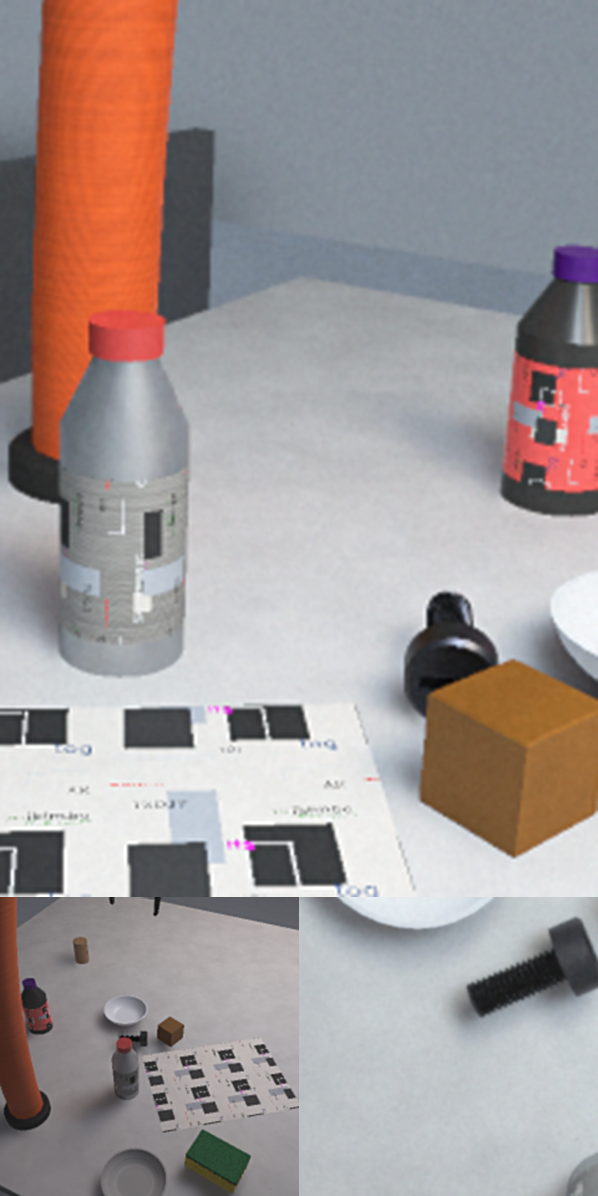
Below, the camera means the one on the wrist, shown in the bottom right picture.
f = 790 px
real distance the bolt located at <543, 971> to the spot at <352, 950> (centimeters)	10.6
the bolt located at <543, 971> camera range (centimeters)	39.6
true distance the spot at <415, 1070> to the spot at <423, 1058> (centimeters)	0.9
